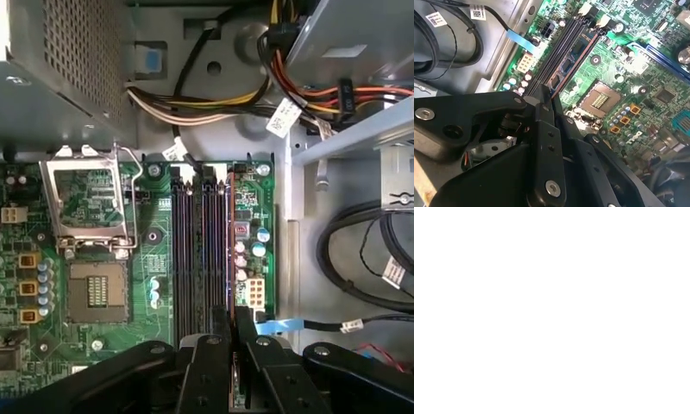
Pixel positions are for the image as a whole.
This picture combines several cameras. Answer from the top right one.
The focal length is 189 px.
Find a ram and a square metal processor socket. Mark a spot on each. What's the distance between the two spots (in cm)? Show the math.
Ram: at (576, 57), depth ≈ 19.9 cm
Square metal processor socket: at (599, 100), depth ≈ 23.4 cm
Offset in the image plane ≈ 5.7 cm
Depth offset = 23.4 - 19.9 = 3.5 cm
Total distance = sqrt(offset in the image plane^2 + depth offset^2) = sqrt(5.7^2 + 3.5^2) = 6.7 cm
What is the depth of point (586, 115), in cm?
24.4
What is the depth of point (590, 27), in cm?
18.3
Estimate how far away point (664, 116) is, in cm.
25.0
